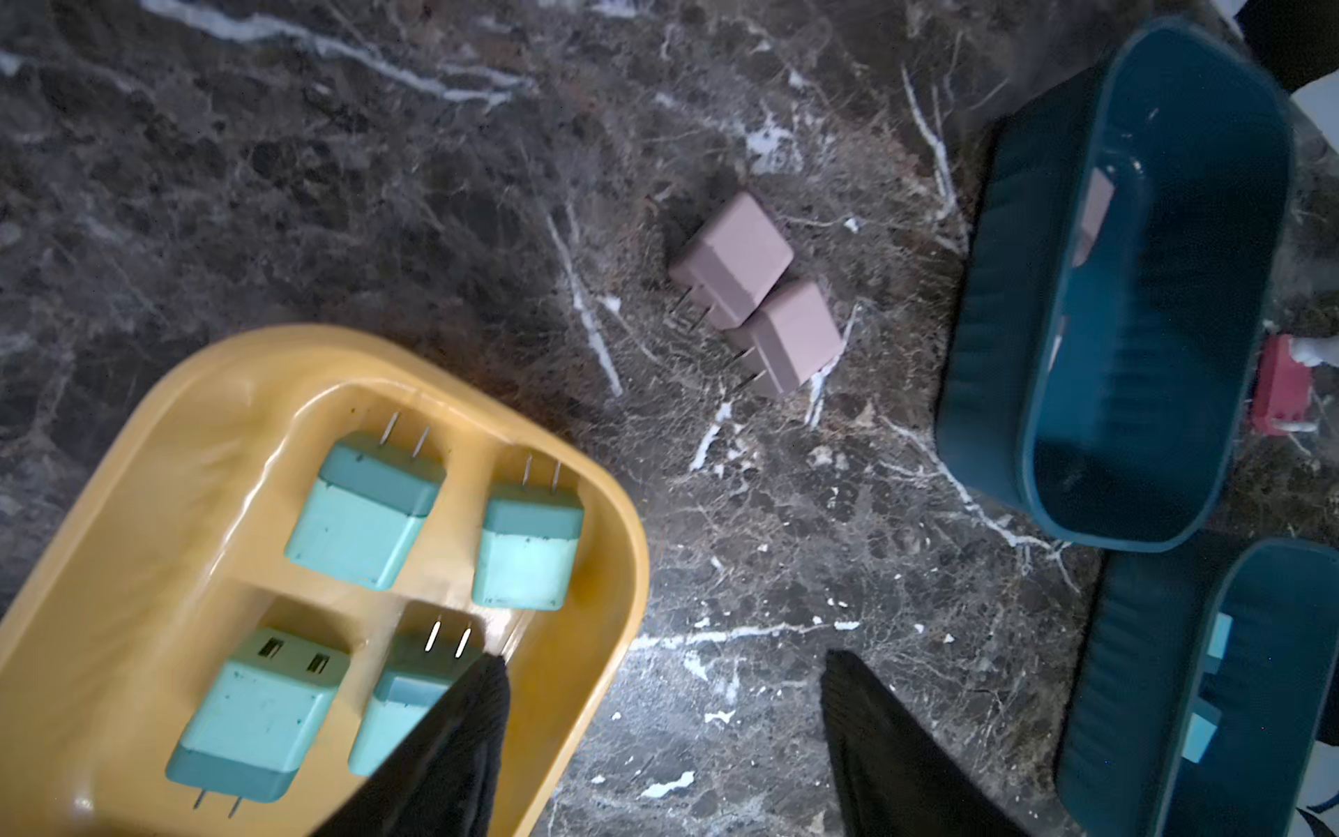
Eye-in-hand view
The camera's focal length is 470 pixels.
**Question:** How far does the yellow plastic tray lie from the point of view of this shot? [inches] No need to be exact. Leave out the unit.
**Answer:** 7

**Question:** will need to grip the pink-beige plug @ (736, 257), how wide is it
[inches] No need to be exact. Leave out the unit.
**Answer:** 2

**Question:** As seen in the photo, which lies farther from the camera: the pink-beige plug @ (736, 257) or the teal bin @ (1099, 356)?
**Answer:** teal bin

